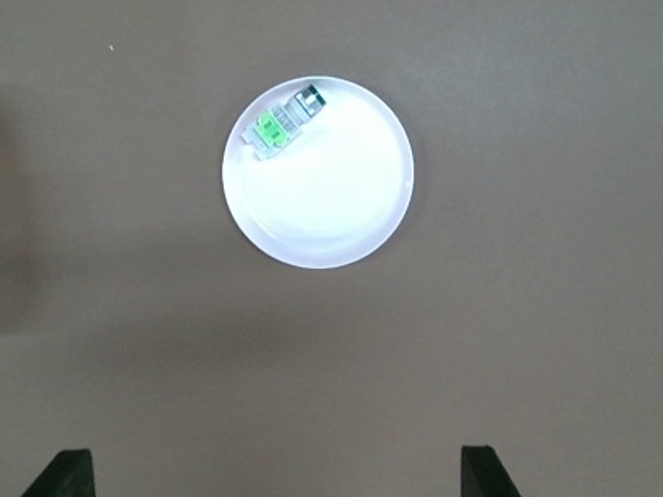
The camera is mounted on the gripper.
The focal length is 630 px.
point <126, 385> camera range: 66 centimetres
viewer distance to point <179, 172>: 62 centimetres
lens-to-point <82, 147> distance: 62 centimetres
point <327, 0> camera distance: 59 centimetres
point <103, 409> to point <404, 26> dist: 50 centimetres
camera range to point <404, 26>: 59 centimetres
